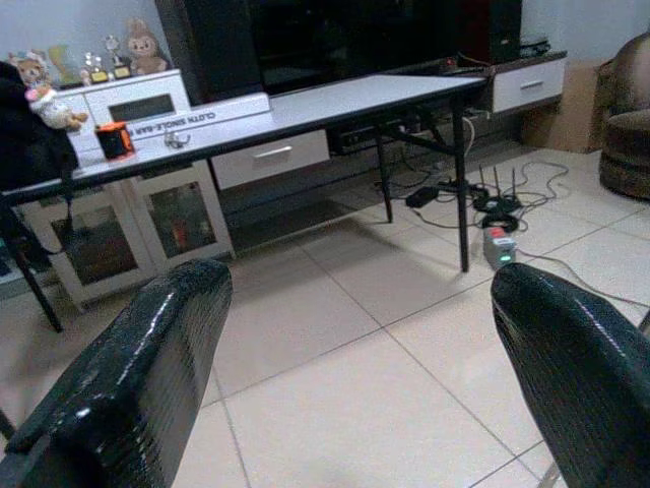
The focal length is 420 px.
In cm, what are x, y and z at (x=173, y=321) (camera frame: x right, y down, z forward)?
(-2.7, 1.4, 7.0)

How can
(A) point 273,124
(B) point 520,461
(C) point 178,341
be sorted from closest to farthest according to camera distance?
(C) point 178,341, (B) point 520,461, (A) point 273,124

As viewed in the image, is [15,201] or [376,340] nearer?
[15,201]

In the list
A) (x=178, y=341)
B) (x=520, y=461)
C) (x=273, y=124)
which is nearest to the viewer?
(x=178, y=341)

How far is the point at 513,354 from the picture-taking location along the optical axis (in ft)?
0.319

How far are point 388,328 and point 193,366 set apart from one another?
1.281 metres

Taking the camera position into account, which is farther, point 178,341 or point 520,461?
point 520,461

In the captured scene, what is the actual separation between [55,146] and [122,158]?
150 mm

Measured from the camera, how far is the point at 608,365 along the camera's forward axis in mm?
64

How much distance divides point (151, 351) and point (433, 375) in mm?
1150

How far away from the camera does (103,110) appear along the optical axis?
1.483 meters

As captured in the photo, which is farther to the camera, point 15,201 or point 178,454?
point 15,201

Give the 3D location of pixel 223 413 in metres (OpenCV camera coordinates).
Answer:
(-0.285, 0.467, 1.122)

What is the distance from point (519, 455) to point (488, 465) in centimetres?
7.2

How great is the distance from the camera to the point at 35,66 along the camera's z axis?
60.87 inches

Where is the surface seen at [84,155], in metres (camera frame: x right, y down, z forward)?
(-0.684, -0.244, 1.154)

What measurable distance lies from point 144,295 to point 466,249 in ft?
4.925

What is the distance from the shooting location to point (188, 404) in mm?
78

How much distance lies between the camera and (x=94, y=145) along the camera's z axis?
47.11 inches

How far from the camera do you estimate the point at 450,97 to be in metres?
1.294

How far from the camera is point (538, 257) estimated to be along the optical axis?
59.43 inches

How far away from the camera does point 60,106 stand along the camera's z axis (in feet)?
3.303

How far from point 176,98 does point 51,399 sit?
1.668m
